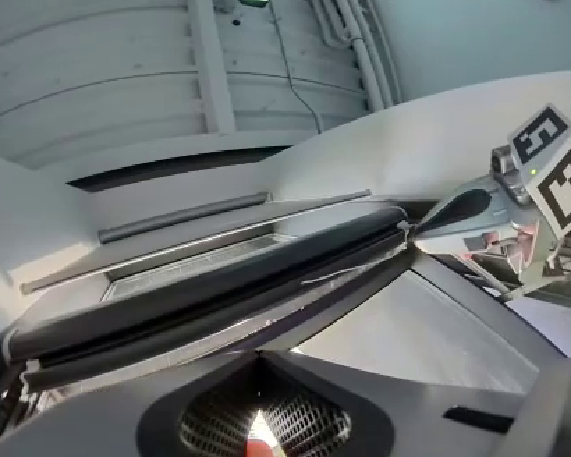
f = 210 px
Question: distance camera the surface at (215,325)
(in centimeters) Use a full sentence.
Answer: The surface at (215,325) sits 18.7 cm from the camera.

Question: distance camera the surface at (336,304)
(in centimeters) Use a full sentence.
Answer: The surface at (336,304) sits 27.5 cm from the camera.

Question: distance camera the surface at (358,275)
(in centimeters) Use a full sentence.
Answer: The surface at (358,275) sits 30.2 cm from the camera.

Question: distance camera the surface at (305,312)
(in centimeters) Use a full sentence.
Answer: The surface at (305,312) sits 24.4 cm from the camera.

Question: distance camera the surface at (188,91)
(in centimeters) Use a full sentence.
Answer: The surface at (188,91) sits 107.0 cm from the camera.

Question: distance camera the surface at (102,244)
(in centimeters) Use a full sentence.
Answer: The surface at (102,244) sits 60.1 cm from the camera.

